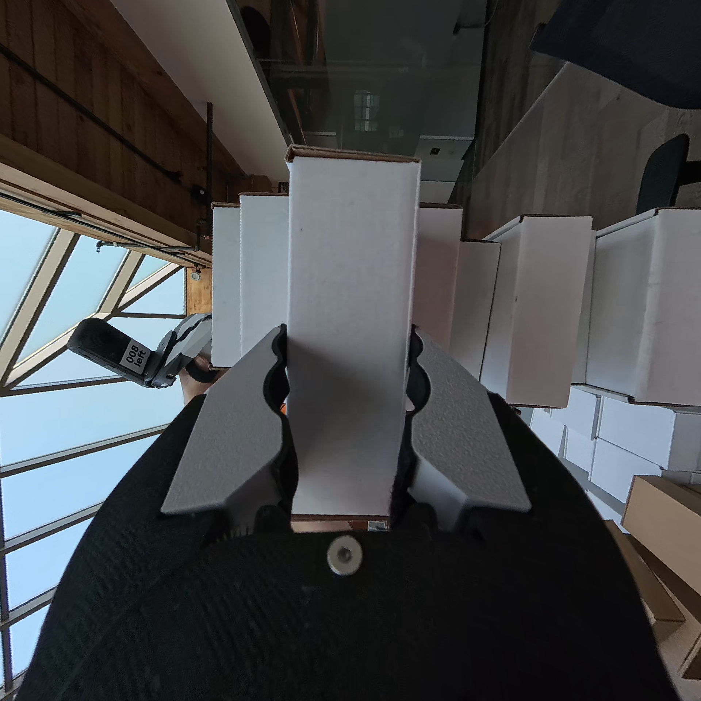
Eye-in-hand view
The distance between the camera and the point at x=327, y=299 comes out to 12 centimeters.
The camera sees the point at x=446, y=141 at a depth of 412 centimeters.
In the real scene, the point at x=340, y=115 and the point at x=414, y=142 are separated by 110 centimeters, point to point.
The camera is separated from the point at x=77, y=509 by 368 centimeters.
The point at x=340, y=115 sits 372 centimeters from the camera.
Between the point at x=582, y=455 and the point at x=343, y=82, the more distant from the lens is the point at x=343, y=82.
